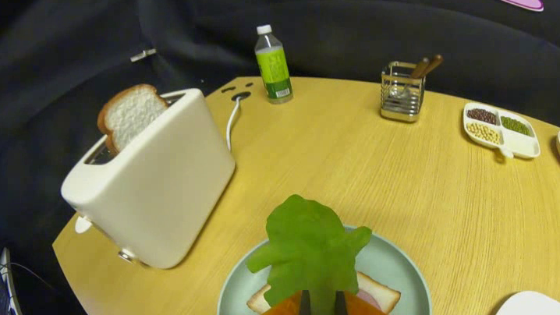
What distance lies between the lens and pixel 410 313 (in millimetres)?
166

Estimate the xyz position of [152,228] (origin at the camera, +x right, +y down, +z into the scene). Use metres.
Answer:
(-0.145, 0.082, 0.248)

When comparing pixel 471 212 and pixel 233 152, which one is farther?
pixel 233 152

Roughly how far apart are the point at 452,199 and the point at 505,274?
0.136 meters

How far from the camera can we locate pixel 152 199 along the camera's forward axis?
250mm

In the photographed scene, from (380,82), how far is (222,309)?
0.668m

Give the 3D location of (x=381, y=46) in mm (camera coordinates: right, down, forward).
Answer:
(236, -333, 556)

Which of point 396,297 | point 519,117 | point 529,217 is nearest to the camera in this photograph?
point 396,297

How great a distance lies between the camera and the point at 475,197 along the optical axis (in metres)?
0.266

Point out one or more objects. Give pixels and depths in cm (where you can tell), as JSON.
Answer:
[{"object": "utensil holder", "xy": [402, 90], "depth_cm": 40.3}, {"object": "leafy greens", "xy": [307, 245]}, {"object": "pale green plate", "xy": [401, 274], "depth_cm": 19.9}, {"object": "white toaster", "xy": [156, 176], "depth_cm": 25.6}, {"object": "bottle", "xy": [273, 65], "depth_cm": 53.1}, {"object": "bread slice", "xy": [130, 115], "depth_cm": 25.8}]

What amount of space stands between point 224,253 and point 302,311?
0.220 m

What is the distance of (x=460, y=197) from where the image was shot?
10.78 inches

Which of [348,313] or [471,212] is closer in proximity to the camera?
[348,313]

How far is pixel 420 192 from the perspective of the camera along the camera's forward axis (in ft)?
0.988

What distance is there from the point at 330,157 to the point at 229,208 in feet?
0.596

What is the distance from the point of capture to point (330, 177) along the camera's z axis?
367mm

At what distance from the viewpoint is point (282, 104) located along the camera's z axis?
1.974 ft

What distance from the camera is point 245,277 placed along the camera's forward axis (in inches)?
9.18
